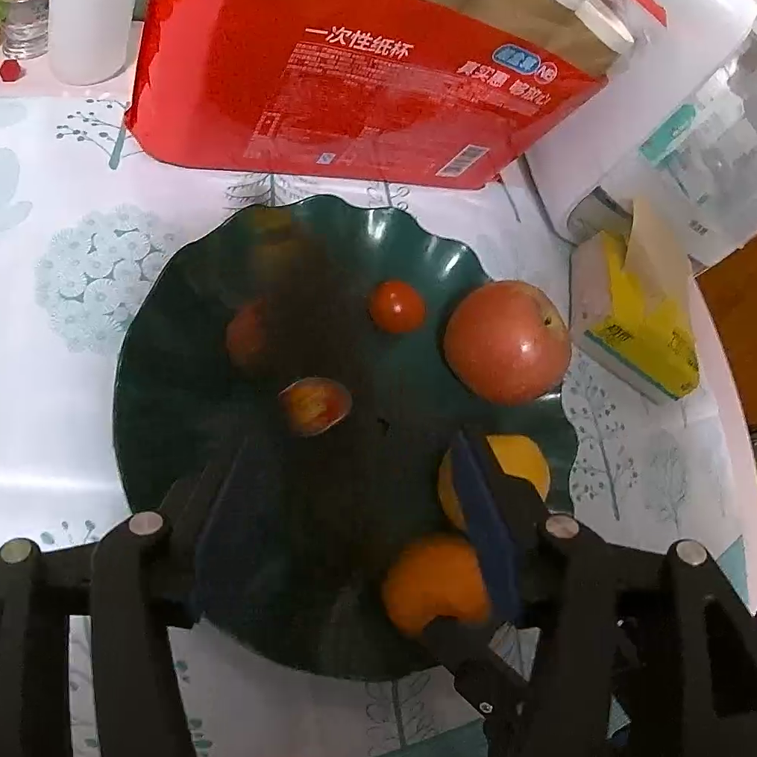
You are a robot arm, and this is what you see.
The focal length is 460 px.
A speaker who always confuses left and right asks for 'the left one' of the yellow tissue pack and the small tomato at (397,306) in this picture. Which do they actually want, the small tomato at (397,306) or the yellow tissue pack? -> the yellow tissue pack
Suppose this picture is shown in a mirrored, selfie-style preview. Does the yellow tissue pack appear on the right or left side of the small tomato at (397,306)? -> left
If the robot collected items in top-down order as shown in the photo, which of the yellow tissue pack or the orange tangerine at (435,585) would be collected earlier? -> the yellow tissue pack
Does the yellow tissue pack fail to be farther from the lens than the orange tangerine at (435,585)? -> no
